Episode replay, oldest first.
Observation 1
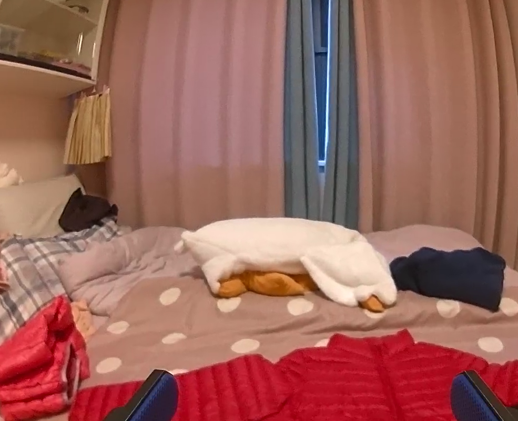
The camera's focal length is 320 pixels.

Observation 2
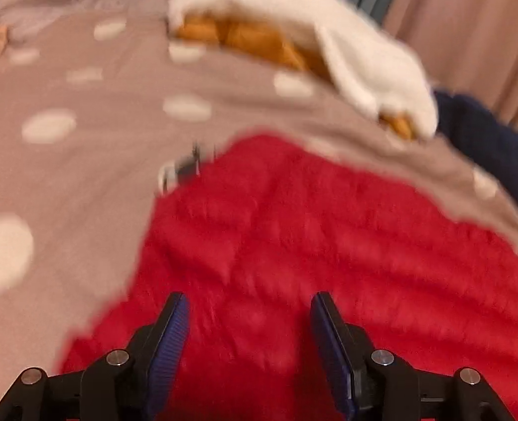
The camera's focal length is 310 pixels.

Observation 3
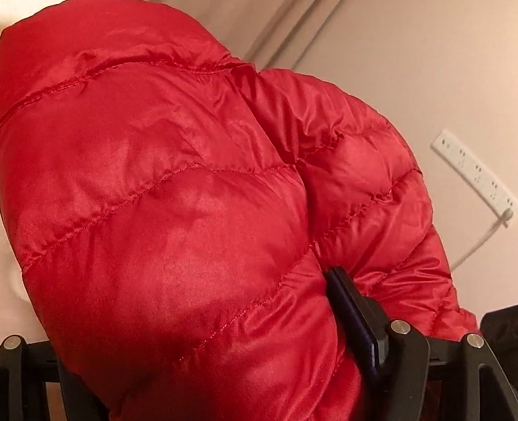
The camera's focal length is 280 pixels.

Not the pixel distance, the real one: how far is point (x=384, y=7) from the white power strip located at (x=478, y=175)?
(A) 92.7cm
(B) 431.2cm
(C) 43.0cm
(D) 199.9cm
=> A
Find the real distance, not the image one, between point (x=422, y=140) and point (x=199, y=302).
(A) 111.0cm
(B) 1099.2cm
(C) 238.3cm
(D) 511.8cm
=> A
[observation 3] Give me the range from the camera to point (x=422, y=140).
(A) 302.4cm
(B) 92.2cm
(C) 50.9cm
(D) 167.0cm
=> B
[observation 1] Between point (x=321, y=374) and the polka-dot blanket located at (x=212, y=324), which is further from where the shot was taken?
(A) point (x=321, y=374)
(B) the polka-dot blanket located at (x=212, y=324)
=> B
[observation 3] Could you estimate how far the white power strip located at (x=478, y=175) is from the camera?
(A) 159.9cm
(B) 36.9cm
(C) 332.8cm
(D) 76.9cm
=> D
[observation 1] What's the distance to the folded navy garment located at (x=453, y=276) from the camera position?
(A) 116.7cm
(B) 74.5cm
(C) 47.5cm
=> B
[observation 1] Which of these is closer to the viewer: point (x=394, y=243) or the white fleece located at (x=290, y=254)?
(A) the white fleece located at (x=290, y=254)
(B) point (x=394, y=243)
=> A
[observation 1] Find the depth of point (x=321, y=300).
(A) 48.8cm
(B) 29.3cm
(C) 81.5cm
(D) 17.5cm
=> C
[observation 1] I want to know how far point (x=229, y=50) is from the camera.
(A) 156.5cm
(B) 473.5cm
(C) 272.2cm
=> A
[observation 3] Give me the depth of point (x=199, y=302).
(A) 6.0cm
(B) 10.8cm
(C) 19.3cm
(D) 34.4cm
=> A
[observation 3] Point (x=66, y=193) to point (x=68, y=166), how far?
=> 0.8cm
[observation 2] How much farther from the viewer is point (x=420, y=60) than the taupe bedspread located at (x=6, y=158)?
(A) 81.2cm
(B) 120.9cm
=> A
